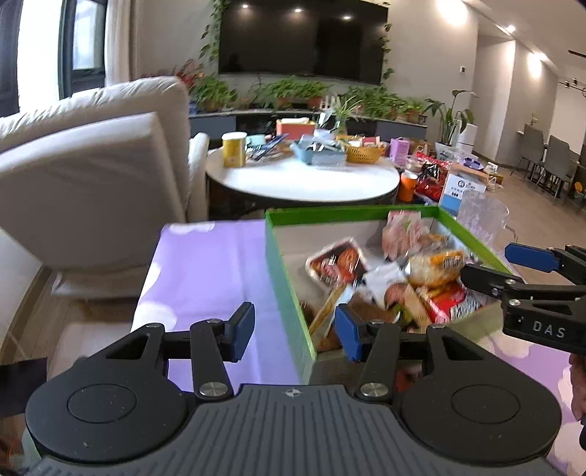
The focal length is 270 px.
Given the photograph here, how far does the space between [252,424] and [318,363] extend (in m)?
0.138

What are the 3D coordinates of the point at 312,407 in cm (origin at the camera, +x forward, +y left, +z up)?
(5.4, -0.4, -3.7)

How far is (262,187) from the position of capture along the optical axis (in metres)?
0.796

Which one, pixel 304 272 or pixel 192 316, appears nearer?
pixel 192 316

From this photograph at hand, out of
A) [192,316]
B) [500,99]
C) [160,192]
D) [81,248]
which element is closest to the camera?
[192,316]

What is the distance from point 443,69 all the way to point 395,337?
3503 mm

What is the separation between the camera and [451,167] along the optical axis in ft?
2.495

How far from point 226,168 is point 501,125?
4231 millimetres

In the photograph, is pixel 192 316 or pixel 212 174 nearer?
pixel 192 316

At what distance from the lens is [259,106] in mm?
2235

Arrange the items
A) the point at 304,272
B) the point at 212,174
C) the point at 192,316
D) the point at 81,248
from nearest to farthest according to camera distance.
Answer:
1. the point at 192,316
2. the point at 304,272
3. the point at 81,248
4. the point at 212,174

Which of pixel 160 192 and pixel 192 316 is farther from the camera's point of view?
pixel 160 192

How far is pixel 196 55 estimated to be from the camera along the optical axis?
1.834 meters

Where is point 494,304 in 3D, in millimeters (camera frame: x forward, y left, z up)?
(214, -201, -59)

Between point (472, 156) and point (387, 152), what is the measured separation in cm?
102.5

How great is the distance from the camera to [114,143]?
14.65 inches

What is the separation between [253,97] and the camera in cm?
220.6

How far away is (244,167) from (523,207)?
2961 mm

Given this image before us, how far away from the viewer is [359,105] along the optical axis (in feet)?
7.752

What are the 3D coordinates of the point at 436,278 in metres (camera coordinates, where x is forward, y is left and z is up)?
(0.281, -0.164, -0.038)

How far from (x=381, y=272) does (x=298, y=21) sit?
8.293 ft

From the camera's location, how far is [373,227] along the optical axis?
15.04 inches

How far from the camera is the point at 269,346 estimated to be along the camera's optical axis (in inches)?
9.97
